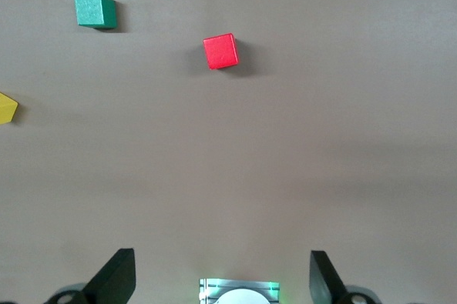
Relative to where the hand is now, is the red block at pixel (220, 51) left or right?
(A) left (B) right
A
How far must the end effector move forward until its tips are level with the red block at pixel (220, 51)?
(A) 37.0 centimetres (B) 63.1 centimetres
A
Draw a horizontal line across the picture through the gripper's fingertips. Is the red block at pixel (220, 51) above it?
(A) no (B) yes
B
